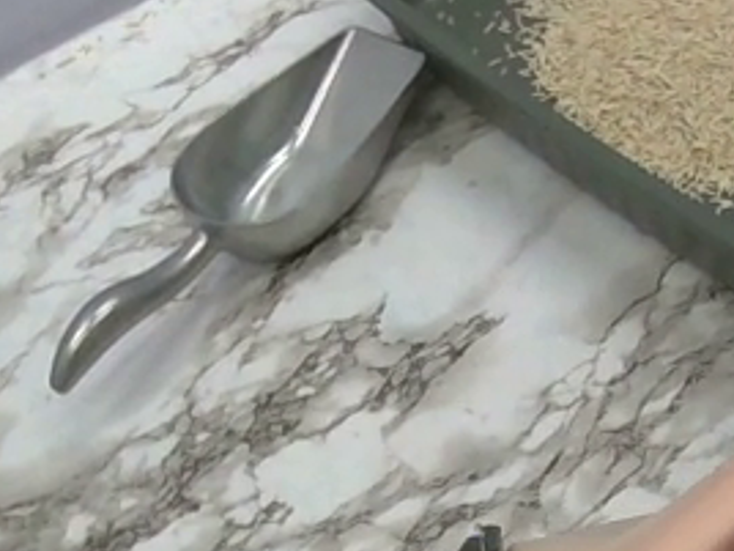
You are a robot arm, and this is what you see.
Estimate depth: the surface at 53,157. 0.625 m
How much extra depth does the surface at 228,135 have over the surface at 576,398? 0.106 m
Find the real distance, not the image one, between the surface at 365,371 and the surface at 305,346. 0.034 m
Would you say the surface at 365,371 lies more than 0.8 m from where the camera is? no
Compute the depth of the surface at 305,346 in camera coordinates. 0.497 m
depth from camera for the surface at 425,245 0.513 m
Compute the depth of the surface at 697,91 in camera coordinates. 0.500 m
